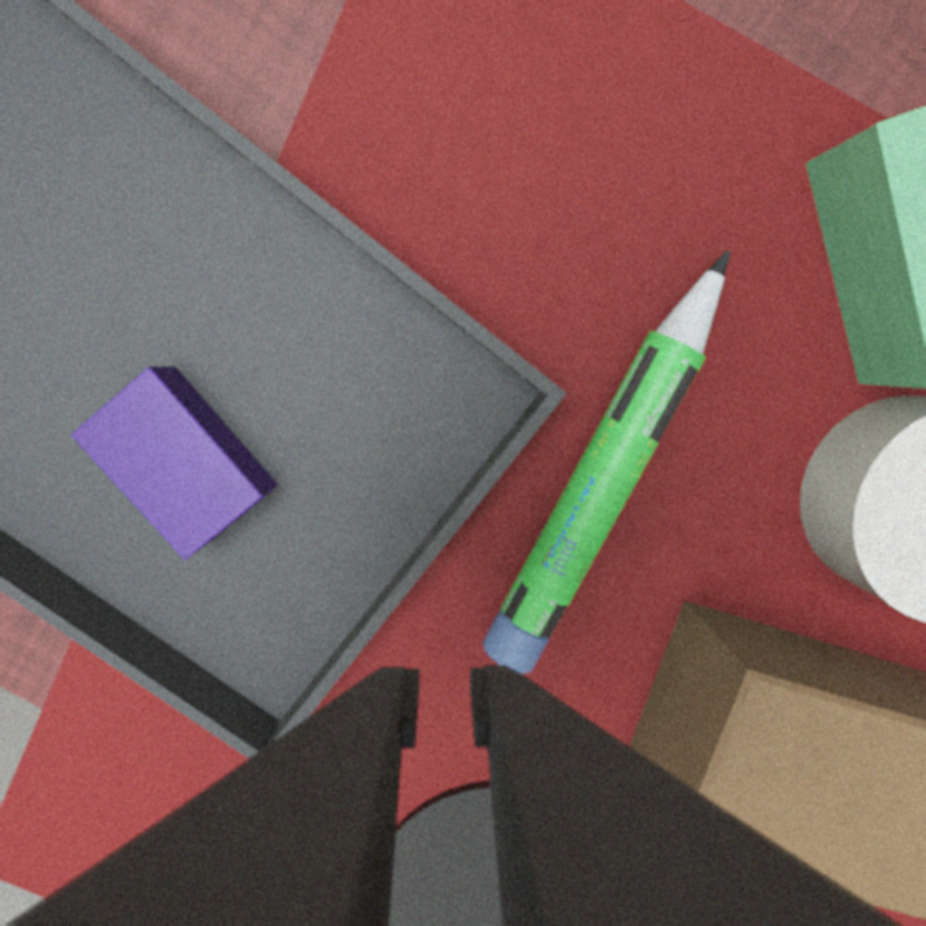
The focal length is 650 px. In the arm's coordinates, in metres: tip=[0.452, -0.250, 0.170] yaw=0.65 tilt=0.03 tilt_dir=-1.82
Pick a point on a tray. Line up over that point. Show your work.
Tray: pixel (265, 351)
Spot straight below the gripper: (450, 549)
Offset right in the image ≈ -0.052 m
Offset up in the image ≈ 0.059 m
Image right, in the arm's axes = (cos(yaw), sin(yaw)) = (cos(0.65), sin(0.65)) = (0.796, 0.605)
Image up, in the arm's axes = (-sin(yaw), cos(yaw)) = (-0.605, 0.796)
Move = offset right * image right + offset up * image up = -0.052 * (0.796, 0.605) + 0.059 * (-0.605, 0.796) = (-0.077, 0.016) m
Goal = tip + move = (0.452, -0.250) + (-0.077, 0.016) = (0.375, -0.234) m
Length of the move = sqrt((-0.077)^2 + 0.016^2) = 0.079 m
Lined up to begin with (within 0.02 m)? 0.079 >= 0.02, so no
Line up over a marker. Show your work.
Marker: pixel (606, 477)
Spot straight below the gripper: (450, 549)
Offset right in the image ≈ 0.042 m
Offset up in the image ≈ 0.025 m
Image right, in the arm's axes = (cos(yaw), sin(yaw)) = (cos(0.65), sin(0.65)) = (0.796, 0.605)
Image up, in the arm's axes = (-sin(yaw), cos(yaw)) = (-0.605, 0.796)
Move = offset right * image right + offset up * image up = 0.042 * (0.796, 0.605) + 0.025 * (-0.605, 0.796) = (0.018, 0.045) m
Goal = tip + move = (0.452, -0.250) + (0.018, 0.045) = (0.470, -0.205) m
Length of the move = sqrt(0.018^2 + 0.045^2) = 0.048 m
Lined up to begin with (within 0.02 m)? 0.048 >= 0.02, so no
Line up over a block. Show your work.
Block: pixel (174, 458)
Spot straight below the gripper: (450, 549)
Offset right in the image ≈ -0.072 m
Offset up in the image ≈ 0.031 m
Image right, in the arm's axes = (cos(yaw), sin(yaw)) = (cos(0.65), sin(0.65)) = (0.796, 0.605)
Image up, in the arm's axes = (-sin(yaw), cos(yaw)) = (-0.605, 0.796)
Move = offset right * image right + offset up * image up = -0.072 * (0.796, 0.605) + 0.031 * (-0.605, 0.796) = (-0.076, -0.019) m
Goal = tip + move = (0.452, -0.250) + (-0.076, -0.019) = (0.376, -0.269) m
Length of the move = sqrt((-0.076)^2 + (-0.019)^2) = 0.078 m
Lined up to begin with (within 0.02 m)? 0.078 >= 0.02, so no
